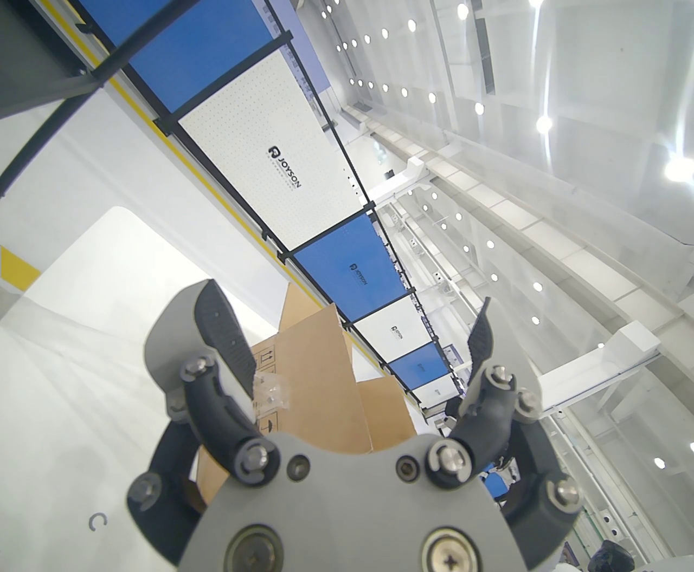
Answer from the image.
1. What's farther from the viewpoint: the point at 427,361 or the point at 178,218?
the point at 427,361
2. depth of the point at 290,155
2.23 m
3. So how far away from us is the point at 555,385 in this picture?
6.53 m
